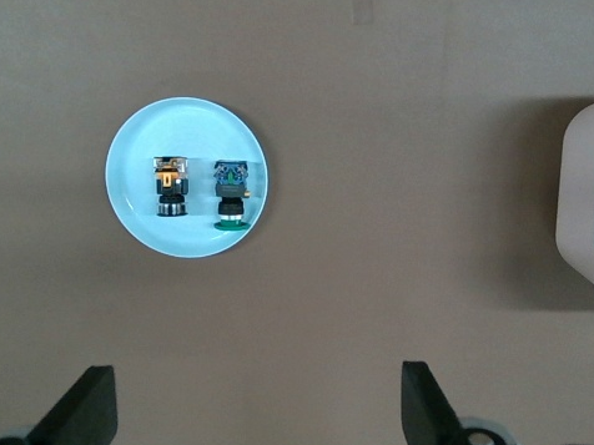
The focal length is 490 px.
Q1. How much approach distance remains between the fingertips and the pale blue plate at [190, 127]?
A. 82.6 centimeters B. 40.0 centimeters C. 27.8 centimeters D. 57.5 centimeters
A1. B.

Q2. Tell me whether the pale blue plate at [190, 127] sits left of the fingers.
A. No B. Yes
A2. B.

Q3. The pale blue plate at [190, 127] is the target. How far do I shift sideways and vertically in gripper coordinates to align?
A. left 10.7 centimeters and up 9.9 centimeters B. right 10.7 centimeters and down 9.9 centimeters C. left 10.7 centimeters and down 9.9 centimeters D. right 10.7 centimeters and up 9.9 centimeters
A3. A.

